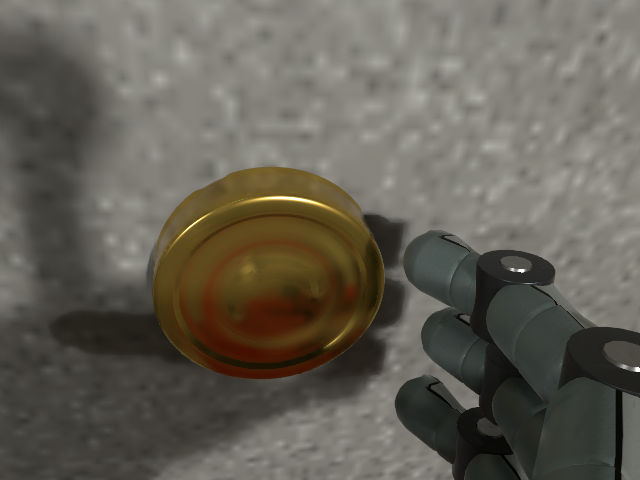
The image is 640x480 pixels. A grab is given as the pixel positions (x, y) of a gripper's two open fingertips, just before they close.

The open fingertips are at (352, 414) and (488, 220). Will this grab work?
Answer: No

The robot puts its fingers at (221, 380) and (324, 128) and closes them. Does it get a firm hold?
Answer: Yes

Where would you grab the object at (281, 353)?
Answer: [[114, 297], [414, 249]]

